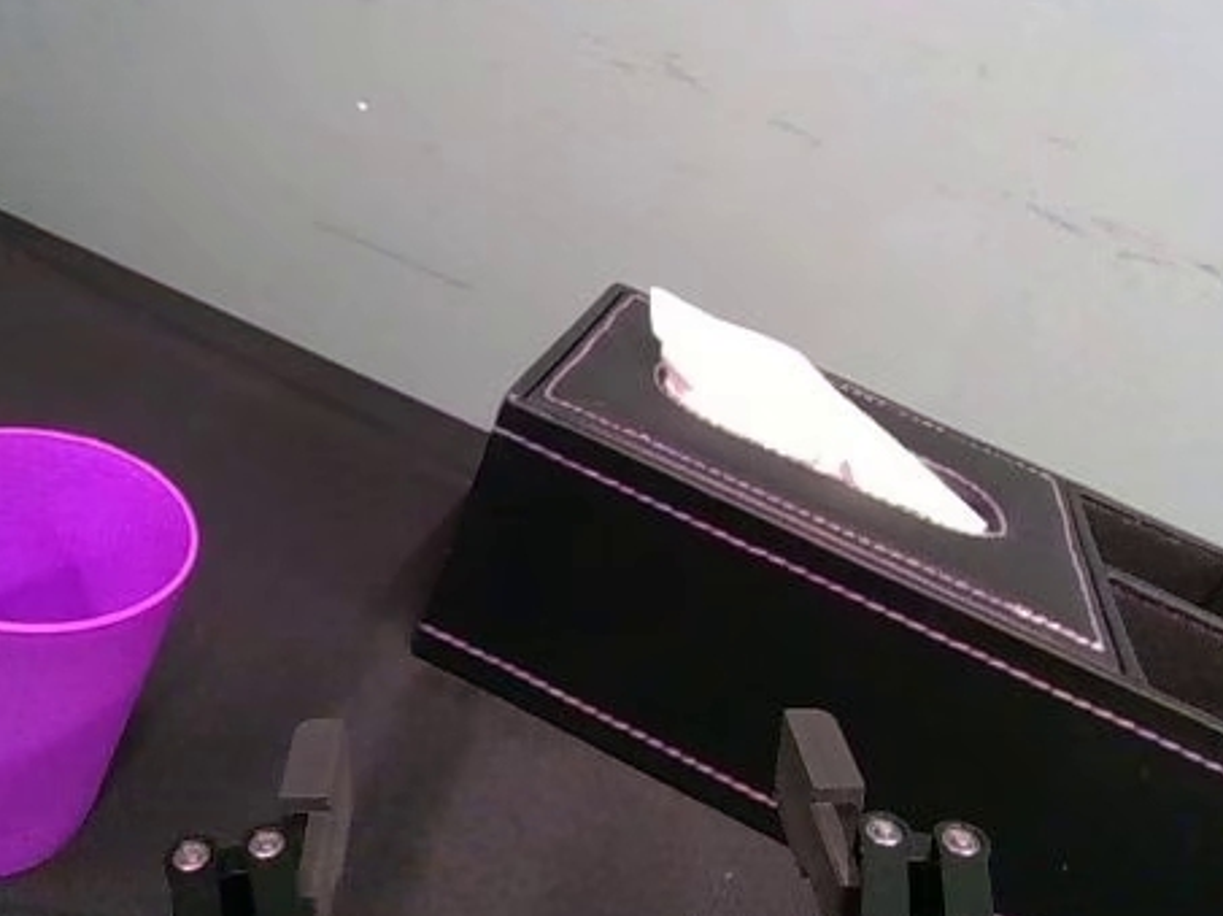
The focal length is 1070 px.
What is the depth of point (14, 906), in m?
0.23
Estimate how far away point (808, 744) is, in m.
0.17
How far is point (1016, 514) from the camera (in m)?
0.33
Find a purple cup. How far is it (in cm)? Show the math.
Position in the image: (20, 557)
Edges: (12, 428), (59, 847)
Size in the image = sqrt((59 - 12)^2 + (847 - 428)^2) = 422 px
Physical size ≈ 9.3 cm
Distance from the camera = focal length * physical size / size in the image = 1070 * 9.3 / 422 = 23.6 cm
